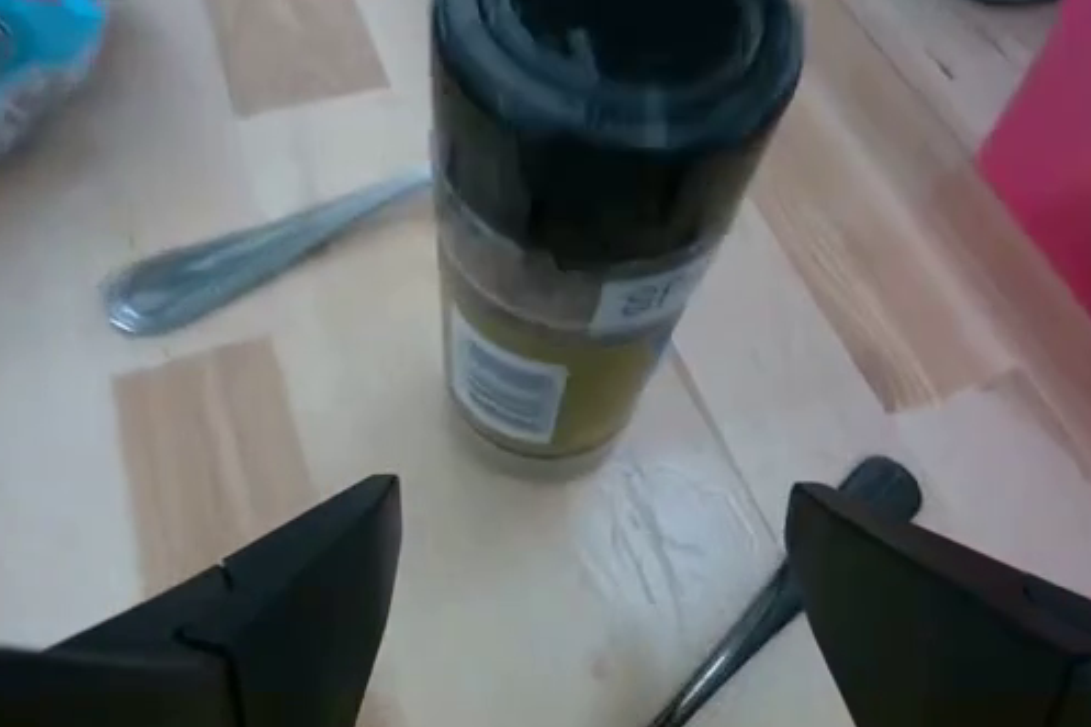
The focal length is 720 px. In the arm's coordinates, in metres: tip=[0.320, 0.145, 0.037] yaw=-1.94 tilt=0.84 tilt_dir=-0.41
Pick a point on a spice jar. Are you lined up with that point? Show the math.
Spice jar: at (602, 218)
Going straight down, the gripper lands at: (568, 580)
Gap right in the picture ≈ -0.005 m (measured in the arm's xy plane; from this camera angle, the point appears right of the landing spot)
Gap up in the picture ≈ 0.021 m
Picture right, in the arm's axes = (cos(yaw), sin(yaw)) = (cos(-1.94), sin(-1.94)) = (-0.361, -0.933)
Picture up, in the arm's axes = (-sin(yaw), cos(yaw)) = (0.933, -0.361)
Move = gap right × picture right + gap up × picture up = -0.005 × (-0.361, -0.933) + 0.021 × (0.933, -0.361) = (0.021, -0.003) m
New position = tip + move = (0.320, 0.145) + (0.021, -0.003) = (0.341, 0.142) m
Distance to move = √(0.021² + (-0.003)²) = 0.021 m
Lined up (within 0.02 m)? 0.021 ≥ 0.02, so no
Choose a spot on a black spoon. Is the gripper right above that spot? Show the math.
Black spoon: at (751, 629)
Going straight down, the gripper lands at: (568, 580)
Gap right in the picture ≈ 0.039 m
Gap up in the picture ≈ -0.010 m
Picture right, in the arm's axes = (cos(yaw), sin(yaw)) = (cos(-1.94), sin(-1.94)) = (-0.361, -0.933)
Picture up, in the arm's axes = (-sin(yaw), cos(yaw)) = (0.933, -0.361)
Move = gap right × picture right + gap up × picture up = 0.039 × (-0.361, -0.933) + (-0.010) × (0.933, -0.361) = (-0.023, -0.033) m
New position = tip + move = (0.320, 0.145) + (-0.023, -0.033) = (0.297, 0.112) m
Distance to move = √((-0.023)² + (-0.033)²) = 0.040 m
Lined up (within 0.02 m)? 0.040 ≥ 0.02, so no
